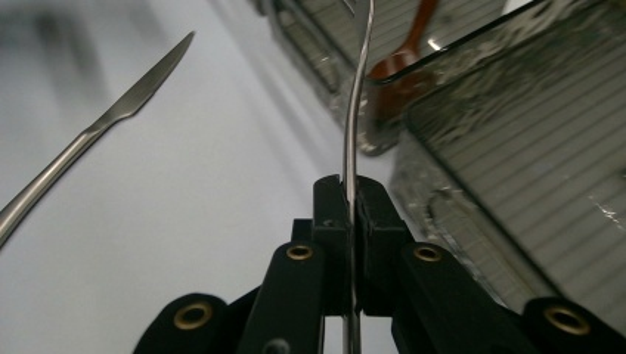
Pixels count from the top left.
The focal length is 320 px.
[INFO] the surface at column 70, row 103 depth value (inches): 10.7
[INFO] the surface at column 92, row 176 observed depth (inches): 9.3
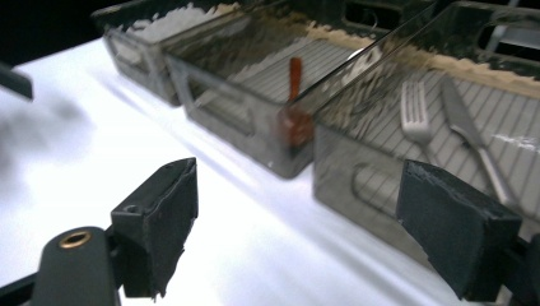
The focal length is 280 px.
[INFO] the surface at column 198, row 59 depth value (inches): 11.5
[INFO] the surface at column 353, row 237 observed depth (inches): 7.4
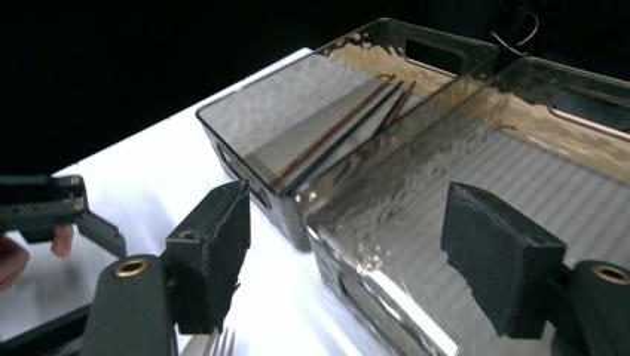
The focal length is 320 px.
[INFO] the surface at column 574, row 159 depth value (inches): 11.4
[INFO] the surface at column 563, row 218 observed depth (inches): 10.0
